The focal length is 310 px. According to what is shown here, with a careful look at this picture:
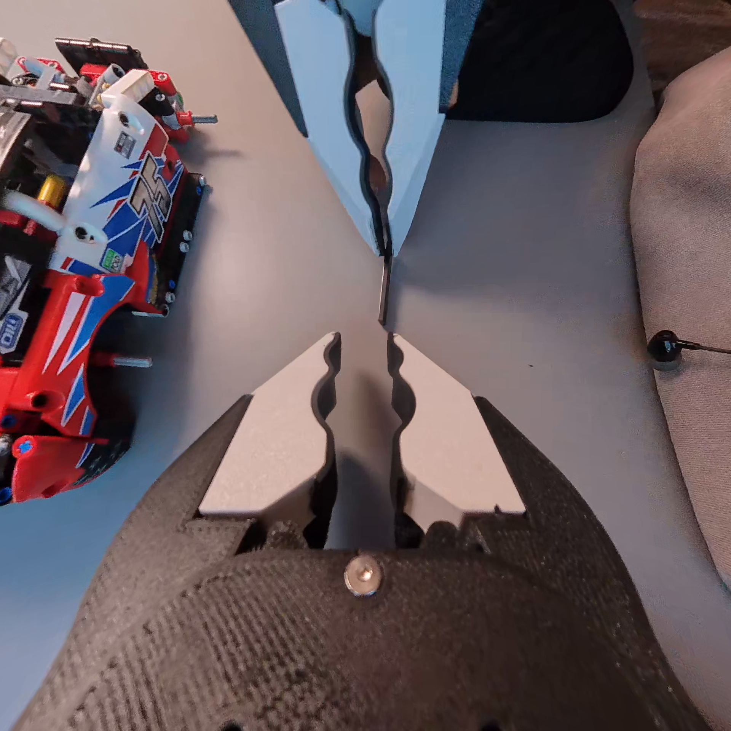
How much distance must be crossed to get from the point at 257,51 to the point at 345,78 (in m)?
0.036

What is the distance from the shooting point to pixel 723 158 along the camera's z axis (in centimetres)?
14.9

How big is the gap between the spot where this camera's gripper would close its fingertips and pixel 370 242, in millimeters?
55

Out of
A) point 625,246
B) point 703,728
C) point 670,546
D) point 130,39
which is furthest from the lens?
point 130,39

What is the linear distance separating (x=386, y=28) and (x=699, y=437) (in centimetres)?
22.8

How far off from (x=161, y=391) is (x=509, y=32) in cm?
32.5

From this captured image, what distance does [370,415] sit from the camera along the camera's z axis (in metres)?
0.162

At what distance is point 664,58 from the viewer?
132.2cm

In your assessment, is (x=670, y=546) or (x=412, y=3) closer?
(x=412, y=3)

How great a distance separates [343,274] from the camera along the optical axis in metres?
0.183

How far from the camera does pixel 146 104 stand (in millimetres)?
180

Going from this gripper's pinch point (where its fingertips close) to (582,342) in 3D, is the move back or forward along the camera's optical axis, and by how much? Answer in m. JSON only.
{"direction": "forward", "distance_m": 0.025}

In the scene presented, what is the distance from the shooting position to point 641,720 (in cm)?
3.7

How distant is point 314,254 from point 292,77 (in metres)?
0.078

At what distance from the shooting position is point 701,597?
14.4 cm

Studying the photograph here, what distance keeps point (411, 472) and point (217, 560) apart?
0.042 metres

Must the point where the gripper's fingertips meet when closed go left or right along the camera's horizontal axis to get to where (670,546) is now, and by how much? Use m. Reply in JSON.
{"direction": "right", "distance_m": 0.149}

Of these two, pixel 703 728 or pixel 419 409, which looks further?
pixel 419 409

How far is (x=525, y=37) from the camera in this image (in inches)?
8.35

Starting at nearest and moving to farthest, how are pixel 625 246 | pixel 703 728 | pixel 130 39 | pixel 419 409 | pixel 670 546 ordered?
pixel 703 728
pixel 419 409
pixel 670 546
pixel 625 246
pixel 130 39

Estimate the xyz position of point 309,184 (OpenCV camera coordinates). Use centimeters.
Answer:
(-3.6, -11.8, 19.9)

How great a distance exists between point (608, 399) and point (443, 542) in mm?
164

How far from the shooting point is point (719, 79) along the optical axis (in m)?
0.166

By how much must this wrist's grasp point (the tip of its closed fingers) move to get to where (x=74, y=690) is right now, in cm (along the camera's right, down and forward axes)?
(-3.9, 5.8, -11.2)

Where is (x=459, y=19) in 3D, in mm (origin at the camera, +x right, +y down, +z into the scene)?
(33, -123, 109)

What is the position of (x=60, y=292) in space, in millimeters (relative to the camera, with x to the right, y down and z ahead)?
(-122, -29, 123)

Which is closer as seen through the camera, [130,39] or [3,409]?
[3,409]
